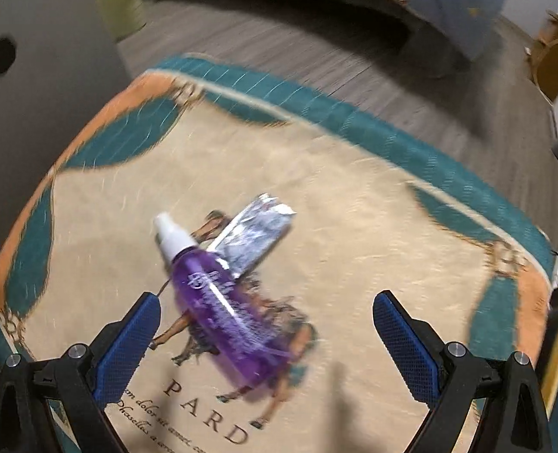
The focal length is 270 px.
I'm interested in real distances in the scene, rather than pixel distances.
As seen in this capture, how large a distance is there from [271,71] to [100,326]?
0.663m

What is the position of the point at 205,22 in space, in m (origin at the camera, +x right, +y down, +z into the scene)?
(-0.268, -0.775, 0.753)

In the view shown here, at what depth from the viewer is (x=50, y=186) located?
196 millimetres

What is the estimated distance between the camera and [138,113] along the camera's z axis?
225mm

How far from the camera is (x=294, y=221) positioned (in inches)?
7.23

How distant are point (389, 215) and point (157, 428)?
223mm

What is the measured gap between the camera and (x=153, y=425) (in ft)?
0.415

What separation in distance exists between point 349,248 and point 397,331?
0.090 meters

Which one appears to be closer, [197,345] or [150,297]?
[150,297]

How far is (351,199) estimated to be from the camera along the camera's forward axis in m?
0.186

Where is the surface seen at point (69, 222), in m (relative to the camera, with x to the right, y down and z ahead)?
(-0.188, -0.003, 0.183)

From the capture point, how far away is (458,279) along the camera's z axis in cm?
15.8

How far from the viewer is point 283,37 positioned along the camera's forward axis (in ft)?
2.220

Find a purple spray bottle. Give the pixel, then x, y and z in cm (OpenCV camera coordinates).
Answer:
(223, 303), at (-2.9, 4.1, 13.5)

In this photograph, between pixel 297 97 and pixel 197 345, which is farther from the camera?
pixel 297 97

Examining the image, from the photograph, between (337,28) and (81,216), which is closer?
(81,216)

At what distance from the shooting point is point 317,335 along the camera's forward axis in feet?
0.507

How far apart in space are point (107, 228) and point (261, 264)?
0.426ft
